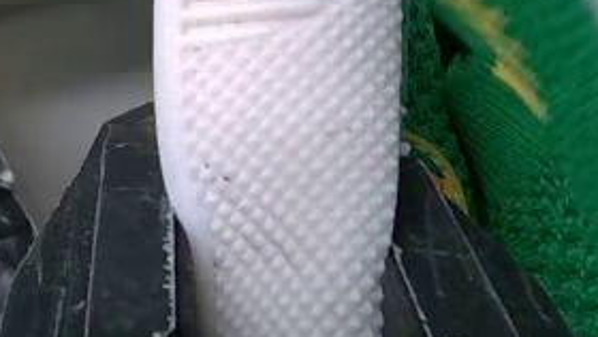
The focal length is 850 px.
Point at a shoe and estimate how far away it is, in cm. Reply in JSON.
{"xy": [289, 22], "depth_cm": 6.6}
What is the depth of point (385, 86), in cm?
6.9
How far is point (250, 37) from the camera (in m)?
0.066
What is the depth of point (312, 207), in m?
0.065
